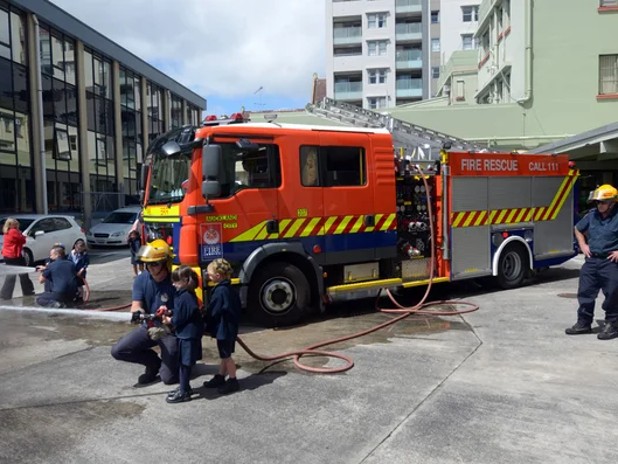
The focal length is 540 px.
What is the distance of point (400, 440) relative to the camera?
3.84 m

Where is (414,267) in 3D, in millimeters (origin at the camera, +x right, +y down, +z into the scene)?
(1633, 544, 8474)

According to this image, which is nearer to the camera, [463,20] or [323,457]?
[323,457]

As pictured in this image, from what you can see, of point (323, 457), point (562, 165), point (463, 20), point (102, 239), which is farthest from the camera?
point (463, 20)

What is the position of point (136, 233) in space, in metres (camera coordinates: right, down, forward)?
(-3.22, 0.02, 10.11)

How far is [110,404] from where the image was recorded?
456 cm

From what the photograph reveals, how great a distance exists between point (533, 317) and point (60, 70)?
22506 mm

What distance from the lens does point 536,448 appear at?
3.69 meters

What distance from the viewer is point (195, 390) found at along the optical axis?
4879 millimetres

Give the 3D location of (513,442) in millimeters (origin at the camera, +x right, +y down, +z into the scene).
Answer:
(1416, 1457, 3784)

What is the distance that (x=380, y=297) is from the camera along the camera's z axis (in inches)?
369

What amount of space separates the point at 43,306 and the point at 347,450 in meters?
6.70

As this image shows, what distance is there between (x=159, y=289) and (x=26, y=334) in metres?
3.34

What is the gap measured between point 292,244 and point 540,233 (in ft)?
17.0

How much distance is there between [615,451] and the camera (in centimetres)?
364

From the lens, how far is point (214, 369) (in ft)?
18.2

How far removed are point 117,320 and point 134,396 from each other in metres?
3.34

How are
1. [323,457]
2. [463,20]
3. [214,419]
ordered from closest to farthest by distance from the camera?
[323,457] → [214,419] → [463,20]

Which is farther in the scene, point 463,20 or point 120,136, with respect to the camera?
point 463,20

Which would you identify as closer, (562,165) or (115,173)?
(562,165)

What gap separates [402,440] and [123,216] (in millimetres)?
19432

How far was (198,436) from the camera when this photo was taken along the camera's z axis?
3.95 m

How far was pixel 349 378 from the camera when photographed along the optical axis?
5.17m
